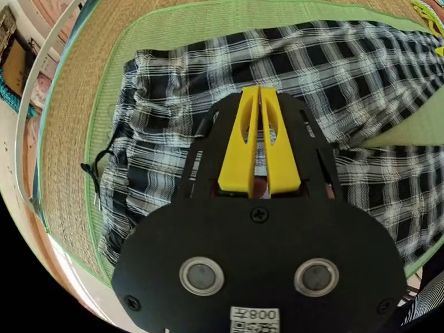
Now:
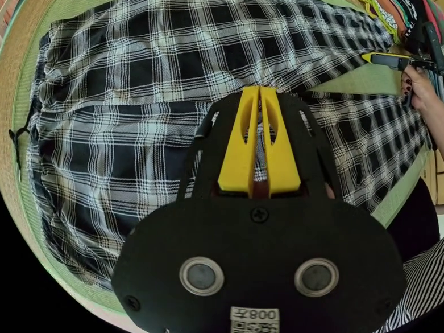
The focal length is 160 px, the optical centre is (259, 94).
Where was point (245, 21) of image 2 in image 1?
[339, 62]
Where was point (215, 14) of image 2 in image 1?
[311, 56]
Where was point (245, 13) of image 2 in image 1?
[337, 53]
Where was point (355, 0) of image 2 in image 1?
[418, 18]
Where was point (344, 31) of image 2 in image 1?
[417, 58]
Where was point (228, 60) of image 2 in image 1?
[331, 103]
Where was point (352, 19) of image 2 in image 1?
[422, 44]
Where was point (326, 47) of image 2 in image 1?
[405, 80]
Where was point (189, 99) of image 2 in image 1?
hidden
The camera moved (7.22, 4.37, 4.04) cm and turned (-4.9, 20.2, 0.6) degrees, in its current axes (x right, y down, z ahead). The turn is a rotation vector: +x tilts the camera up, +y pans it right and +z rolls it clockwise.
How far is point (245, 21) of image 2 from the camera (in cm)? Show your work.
Match in image 1: (339, 62)
Lens distortion: too large to triangulate
Depth ≈ 27.6 cm
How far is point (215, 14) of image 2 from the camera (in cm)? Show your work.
Match in image 1: (311, 56)
Lens distortion: too large to triangulate
Depth ≈ 25.8 cm
